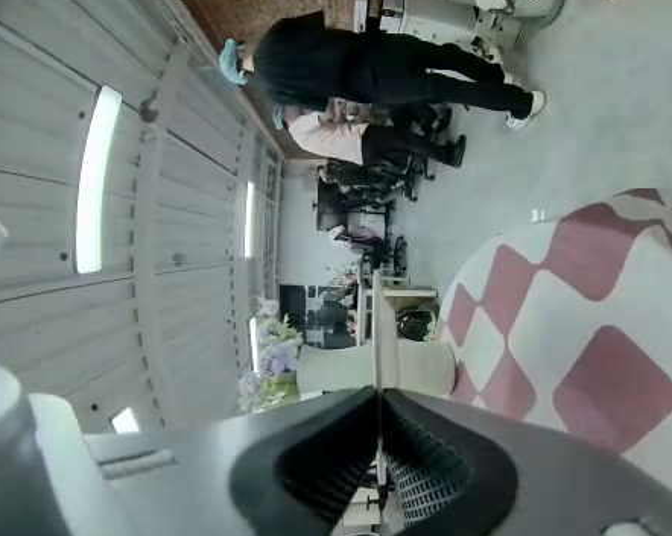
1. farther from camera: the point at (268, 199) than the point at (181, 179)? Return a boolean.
True
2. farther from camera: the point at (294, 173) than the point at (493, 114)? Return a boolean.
True
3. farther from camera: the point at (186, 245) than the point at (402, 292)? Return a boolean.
True
